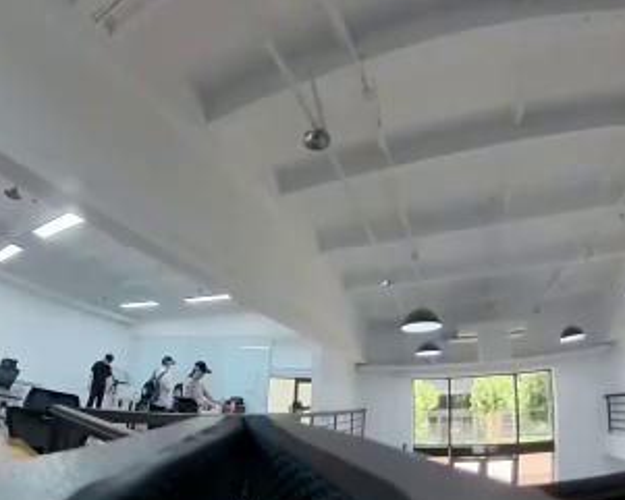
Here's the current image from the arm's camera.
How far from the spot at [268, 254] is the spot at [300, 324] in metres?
1.37 m
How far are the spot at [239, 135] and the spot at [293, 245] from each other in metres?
1.93 m
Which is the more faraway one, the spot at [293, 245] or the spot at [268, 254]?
the spot at [293, 245]
